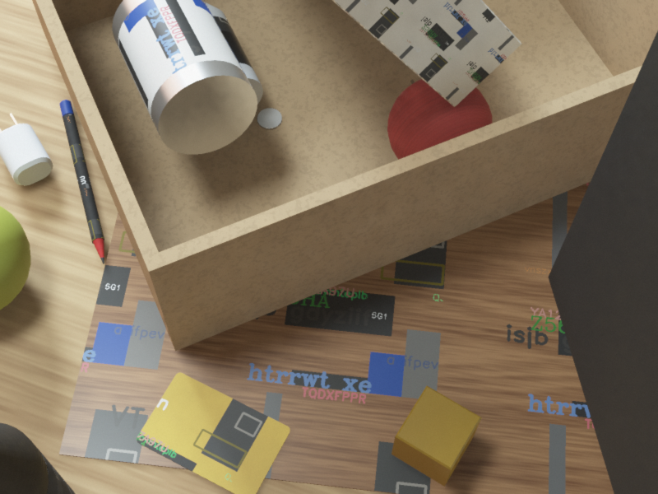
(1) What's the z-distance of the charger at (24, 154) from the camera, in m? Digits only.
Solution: 0.73
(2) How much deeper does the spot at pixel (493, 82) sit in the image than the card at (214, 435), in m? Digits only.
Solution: 0.13
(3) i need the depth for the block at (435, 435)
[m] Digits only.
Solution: 0.62
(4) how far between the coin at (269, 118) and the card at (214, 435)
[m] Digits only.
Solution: 0.25
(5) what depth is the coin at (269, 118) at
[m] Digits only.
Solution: 0.77
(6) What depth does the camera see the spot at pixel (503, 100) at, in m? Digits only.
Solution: 0.78
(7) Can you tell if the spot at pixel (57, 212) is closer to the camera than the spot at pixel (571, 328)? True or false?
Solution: false
